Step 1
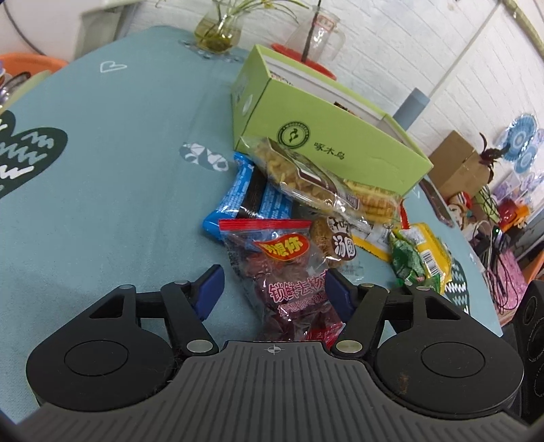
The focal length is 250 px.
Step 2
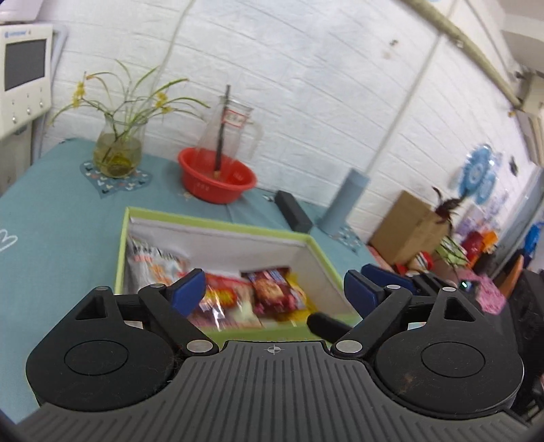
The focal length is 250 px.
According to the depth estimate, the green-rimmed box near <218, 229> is 334 mm from the camera.
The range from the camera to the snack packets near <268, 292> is 313 mm.
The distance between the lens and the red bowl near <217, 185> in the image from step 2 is 492 mm.
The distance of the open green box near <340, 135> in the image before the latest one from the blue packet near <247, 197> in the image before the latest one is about 144 mm.
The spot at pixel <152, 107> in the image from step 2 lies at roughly 431 mm from the camera.
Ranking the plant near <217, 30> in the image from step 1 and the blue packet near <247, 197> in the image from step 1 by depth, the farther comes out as the plant.
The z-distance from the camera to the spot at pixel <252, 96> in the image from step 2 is 582 mm.
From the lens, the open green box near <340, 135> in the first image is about 274 mm away.
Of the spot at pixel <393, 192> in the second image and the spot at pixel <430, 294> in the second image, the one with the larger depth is the spot at pixel <393, 192> in the second image.
